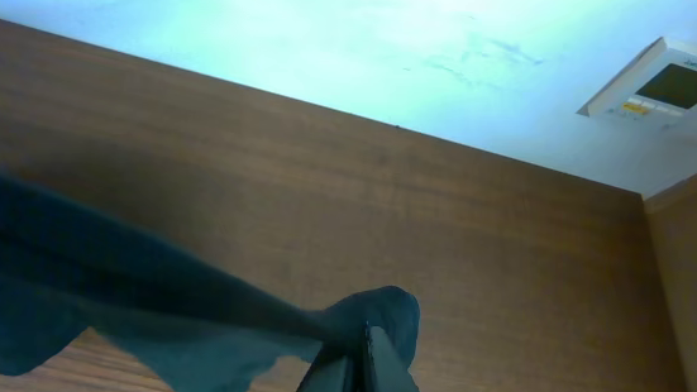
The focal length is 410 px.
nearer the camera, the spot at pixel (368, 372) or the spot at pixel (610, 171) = The spot at pixel (368, 372).
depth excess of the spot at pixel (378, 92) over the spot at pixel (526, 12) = 14.5 centimetres.
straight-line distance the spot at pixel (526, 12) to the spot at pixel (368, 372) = 48.1 centimetres.
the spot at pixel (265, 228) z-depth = 51.5 centimetres.
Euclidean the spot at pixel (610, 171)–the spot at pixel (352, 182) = 43.5 centimetres.
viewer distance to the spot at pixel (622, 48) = 46.5 centimetres.
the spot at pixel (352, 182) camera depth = 57.6 centimetres.
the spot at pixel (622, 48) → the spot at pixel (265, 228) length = 47.4 centimetres.
